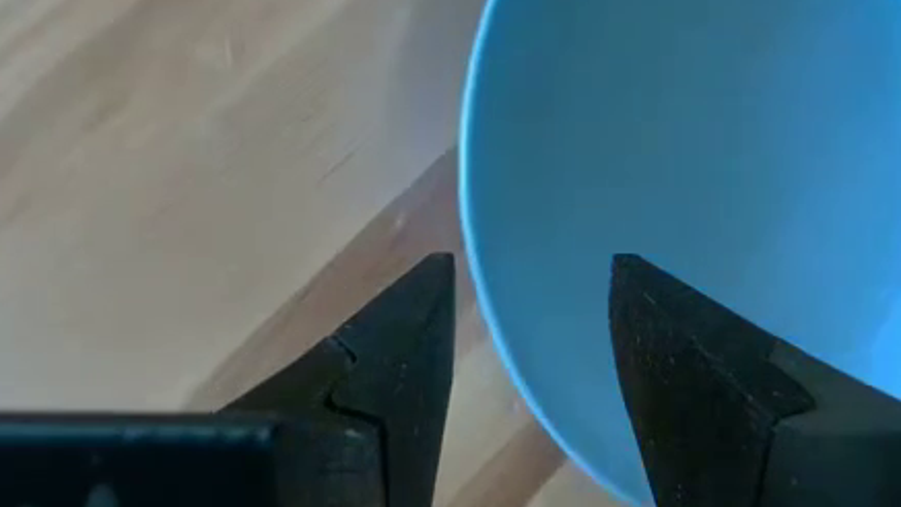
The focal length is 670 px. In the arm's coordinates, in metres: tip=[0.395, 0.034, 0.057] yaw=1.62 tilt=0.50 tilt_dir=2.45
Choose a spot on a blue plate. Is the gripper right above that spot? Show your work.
Blue plate: pixel (761, 110)
Spot straight below the gripper: (471, 260)
Offset right in the picture ≈ 0.101 m
Offset up in the picture ≈ 0.038 m
Picture right, in the arm's axes = (cos(yaw), sin(yaw)) = (cos(1.62), sin(1.62)) = (-0.049, 0.999)
Picture up, in the arm's axes = (-sin(yaw), cos(yaw)) = (-0.999, -0.049)
Move = offset right · picture right + offset up · picture up = 0.101 · (-0.049, 0.999) + 0.038 · (-0.999, -0.049) = (-0.043, 0.099) m
New position = tip + move = (0.395, 0.034) + (-0.043, 0.099) = (0.352, 0.133) m
Length of the move = √((-0.043)² + 0.099²) = 0.108 m
Lined up (within 0.02 m)? 0.108 ≥ 0.02, so no
